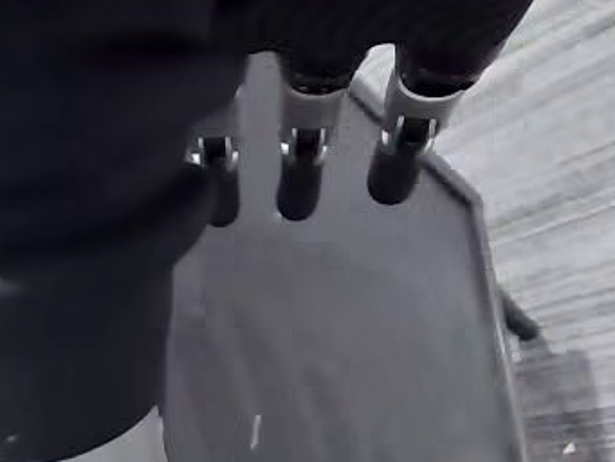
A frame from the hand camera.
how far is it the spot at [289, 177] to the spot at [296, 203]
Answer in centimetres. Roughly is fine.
1 centimetre

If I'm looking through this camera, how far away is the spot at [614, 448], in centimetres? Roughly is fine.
66 centimetres

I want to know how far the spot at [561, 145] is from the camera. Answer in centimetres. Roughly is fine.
85 centimetres

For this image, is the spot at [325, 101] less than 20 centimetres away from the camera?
yes

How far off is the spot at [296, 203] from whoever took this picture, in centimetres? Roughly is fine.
19 centimetres

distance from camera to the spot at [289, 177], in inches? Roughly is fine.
7 inches

